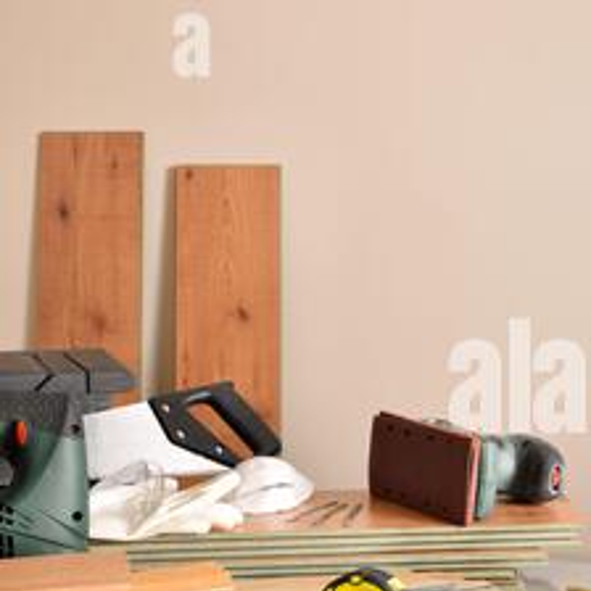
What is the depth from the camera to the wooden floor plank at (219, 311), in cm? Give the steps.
Opposite edges: (273, 164), (273, 427)
Real size across the view ≈ 36.1 cm
Apparent size = 427 − 164 = 263 px
Focal length ≈ 2990 px
Depth = focal length × real size / apparent size = 2990 × 36.1 / 263 = 410.4 cm
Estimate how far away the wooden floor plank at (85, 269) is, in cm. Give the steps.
Opposite edges: (138, 131), (135, 376)
Real size across the view ≈ 33.6 cm
Apparent size = √((138 − 135)² + (376 − 131)²) = 245 px
Depth = focal length × real size / apparent size = 2990 × 33.6 / 245 = 410.1 cm
